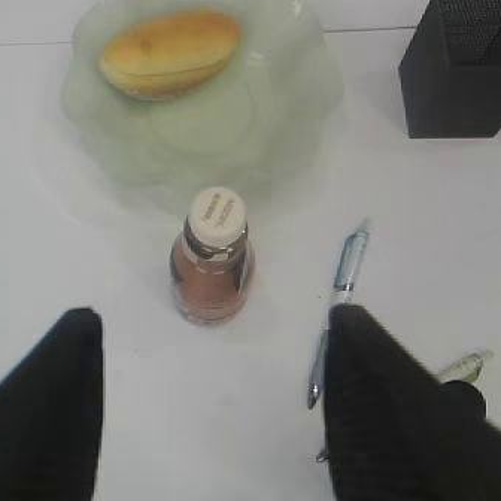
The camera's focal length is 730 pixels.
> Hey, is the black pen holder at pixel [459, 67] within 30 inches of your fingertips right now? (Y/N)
Y
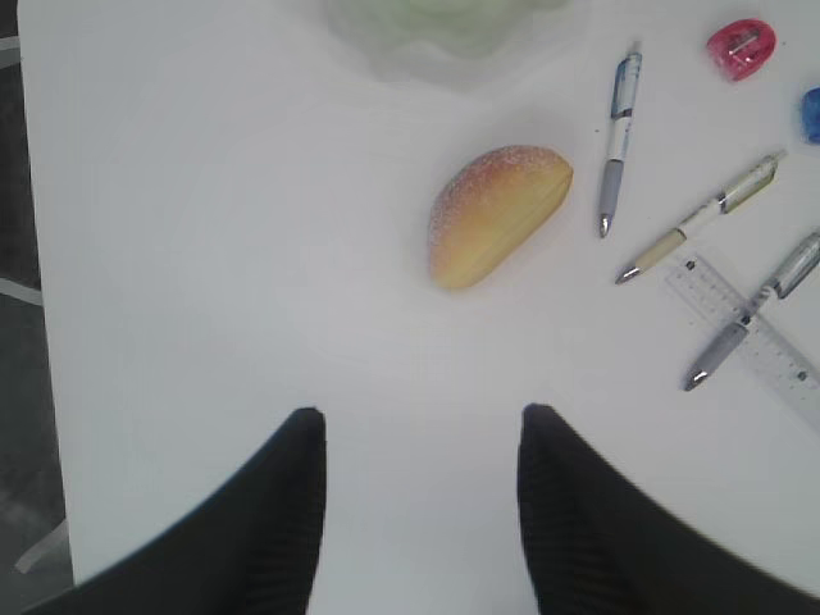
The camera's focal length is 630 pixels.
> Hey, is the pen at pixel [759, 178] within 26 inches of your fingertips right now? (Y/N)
Y
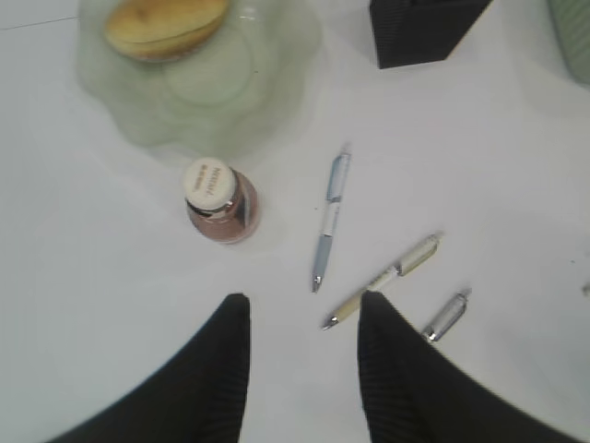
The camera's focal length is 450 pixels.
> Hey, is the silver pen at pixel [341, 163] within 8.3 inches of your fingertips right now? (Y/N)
N
